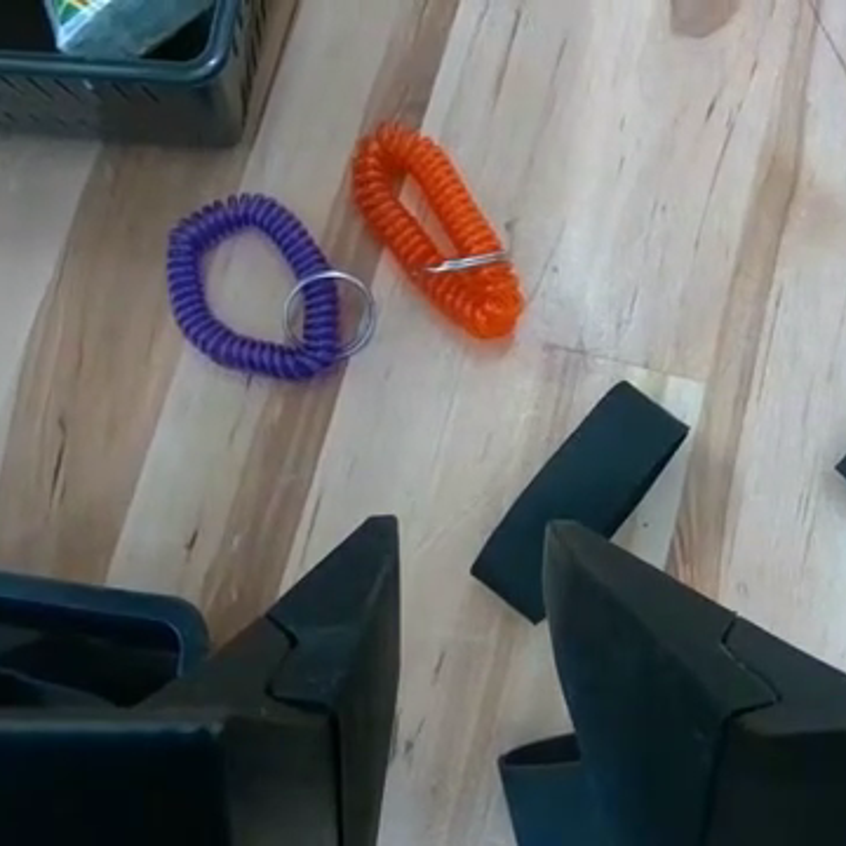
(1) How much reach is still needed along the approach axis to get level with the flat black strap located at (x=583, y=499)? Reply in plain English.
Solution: Projected onto the approach axis, the distance from the fingertips to the flat black strap located at (x=583, y=499) comes to 6.2 centimeters.
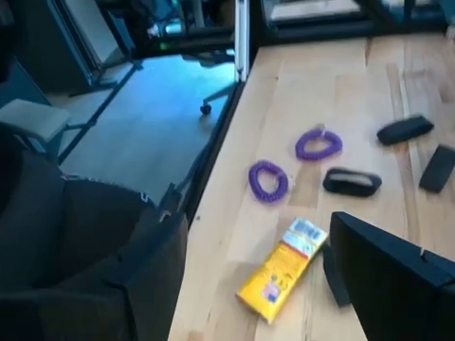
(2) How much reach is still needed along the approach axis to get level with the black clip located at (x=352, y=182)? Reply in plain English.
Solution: Projected onto the approach axis, the distance from the fingertips to the black clip located at (x=352, y=182) comes to 19.6 centimeters.
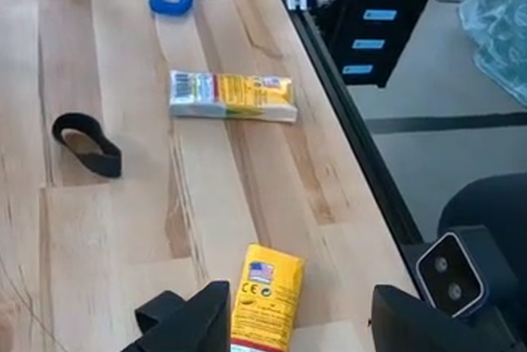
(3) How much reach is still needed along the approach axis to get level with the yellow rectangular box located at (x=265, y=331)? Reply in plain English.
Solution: Projected onto the approach axis, the distance from the fingertips to the yellow rectangular box located at (x=265, y=331) comes to 12.9 centimeters.
